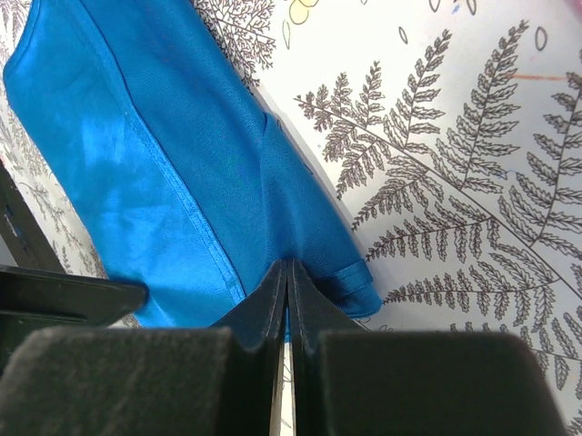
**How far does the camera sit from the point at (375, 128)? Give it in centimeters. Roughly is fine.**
12 cm

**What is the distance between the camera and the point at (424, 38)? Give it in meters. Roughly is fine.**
0.10 m

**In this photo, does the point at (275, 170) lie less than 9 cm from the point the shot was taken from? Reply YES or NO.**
NO

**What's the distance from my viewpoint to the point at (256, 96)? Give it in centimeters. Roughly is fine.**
14 cm

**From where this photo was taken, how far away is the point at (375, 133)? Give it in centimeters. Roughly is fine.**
12 cm

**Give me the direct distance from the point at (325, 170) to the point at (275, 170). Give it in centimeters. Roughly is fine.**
2 cm

